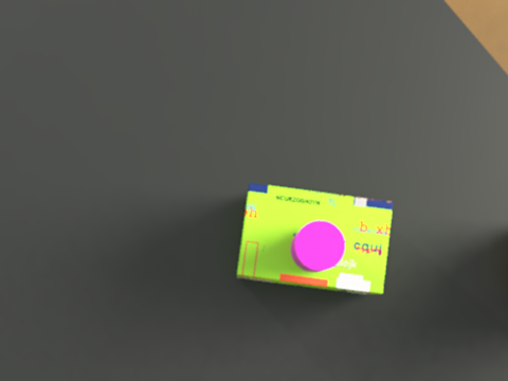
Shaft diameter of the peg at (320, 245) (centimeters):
2.4 cm
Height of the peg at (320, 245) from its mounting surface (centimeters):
3.8 cm
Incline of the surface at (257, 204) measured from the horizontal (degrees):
0°
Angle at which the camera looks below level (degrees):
84°
